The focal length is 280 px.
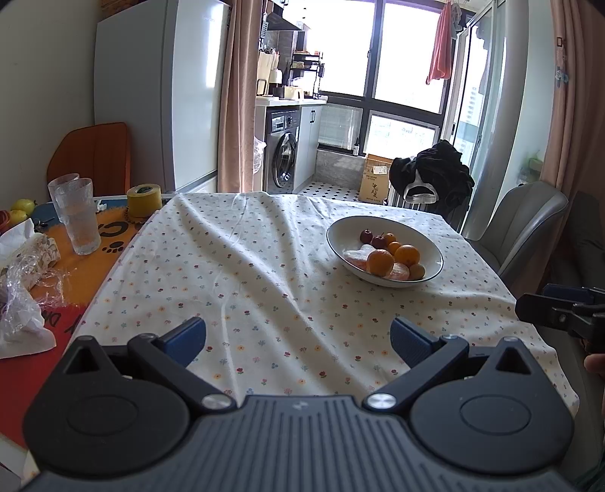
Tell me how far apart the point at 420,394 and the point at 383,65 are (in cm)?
303.8

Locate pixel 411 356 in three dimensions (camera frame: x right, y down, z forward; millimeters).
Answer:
(49, 46, 110)

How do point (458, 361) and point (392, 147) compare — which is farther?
point (392, 147)

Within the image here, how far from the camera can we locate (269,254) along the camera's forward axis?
462 millimetres

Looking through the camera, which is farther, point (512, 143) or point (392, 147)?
point (392, 147)

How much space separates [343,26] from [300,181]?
1.79m

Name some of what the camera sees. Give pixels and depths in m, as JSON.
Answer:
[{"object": "yellow tape roll", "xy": [145, 200], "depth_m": 0.523}]

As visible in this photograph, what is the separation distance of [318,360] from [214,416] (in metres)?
0.26

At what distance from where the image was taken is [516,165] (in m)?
1.07

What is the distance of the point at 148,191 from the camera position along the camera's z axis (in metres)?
0.56

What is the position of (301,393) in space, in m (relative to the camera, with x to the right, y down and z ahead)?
(0.002, 0.143, 0.258)

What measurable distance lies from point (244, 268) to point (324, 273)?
12.2cm

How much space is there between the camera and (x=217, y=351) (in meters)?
0.29

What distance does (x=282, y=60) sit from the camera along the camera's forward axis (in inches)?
96.49

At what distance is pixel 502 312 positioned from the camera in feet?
1.25

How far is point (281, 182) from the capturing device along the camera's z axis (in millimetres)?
2107

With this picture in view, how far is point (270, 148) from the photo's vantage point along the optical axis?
5.824 feet

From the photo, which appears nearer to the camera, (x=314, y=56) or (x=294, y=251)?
(x=294, y=251)
